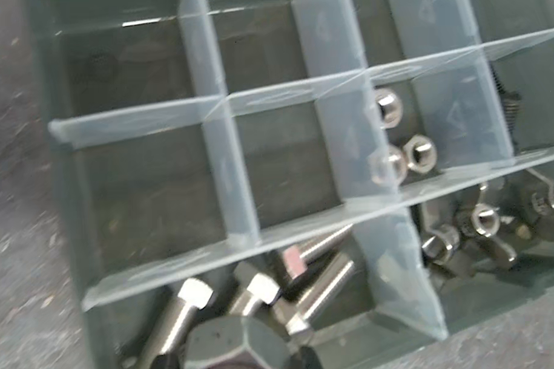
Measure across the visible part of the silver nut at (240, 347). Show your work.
Real size ≈ 2.4 cm
Edge pixels: (185, 346), (289, 348)
Apparent size = √((289 − 185)² + (348 − 346)²) = 104 px
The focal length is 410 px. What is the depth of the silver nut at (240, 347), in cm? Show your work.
Distance = focal length × real size ÷ apparent size = 410 × 2.4 ÷ 104 = 9.5 cm
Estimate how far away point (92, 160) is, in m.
0.214
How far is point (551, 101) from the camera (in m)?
0.258
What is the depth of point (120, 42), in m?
0.226
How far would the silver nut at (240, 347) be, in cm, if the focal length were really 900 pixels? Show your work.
Distance = focal length × real size ÷ apparent size = 900 × 2.4 ÷ 104 = 20.8 cm
